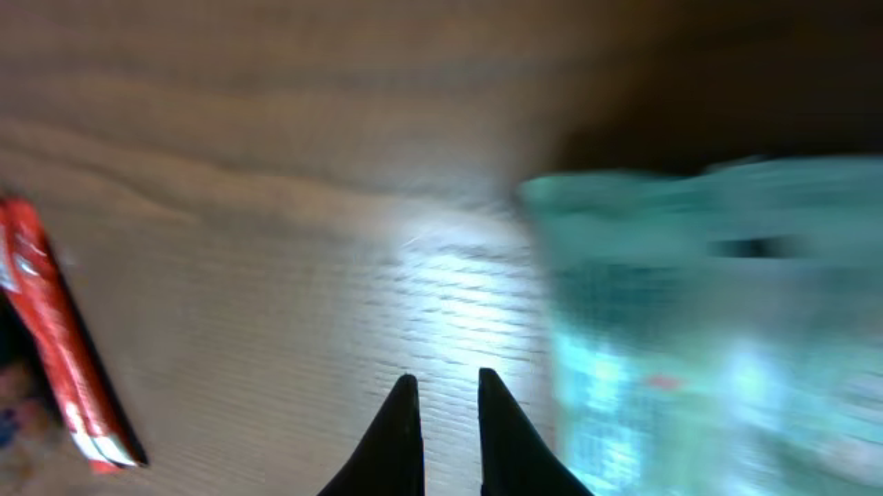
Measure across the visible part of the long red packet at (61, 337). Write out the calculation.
Real size ≈ 2.3 cm
Edge pixels: (38, 348), (82, 329)
Apparent size = sqrt((82 - 38)^2 + (348 - 329)^2) = 48 px
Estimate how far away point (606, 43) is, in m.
0.094
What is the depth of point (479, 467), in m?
0.156
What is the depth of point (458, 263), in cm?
12.6
